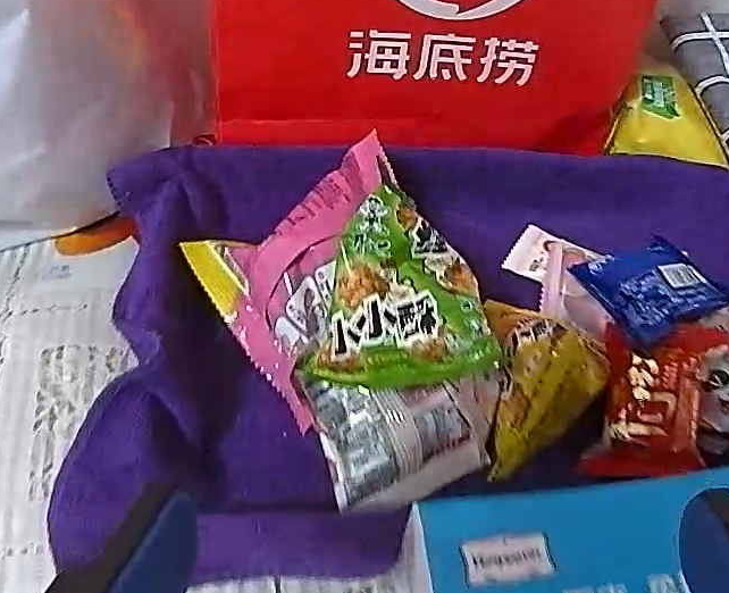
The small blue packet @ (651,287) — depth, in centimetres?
roughly 27.8 centimetres
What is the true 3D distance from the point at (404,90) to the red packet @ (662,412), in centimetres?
roughly 20.2 centimetres
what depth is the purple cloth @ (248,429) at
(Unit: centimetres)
roughly 28.1 centimetres
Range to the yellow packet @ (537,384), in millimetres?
roughly 259 millimetres
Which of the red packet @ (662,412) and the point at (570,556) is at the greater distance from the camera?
the red packet @ (662,412)
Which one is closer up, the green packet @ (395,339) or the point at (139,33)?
the green packet @ (395,339)
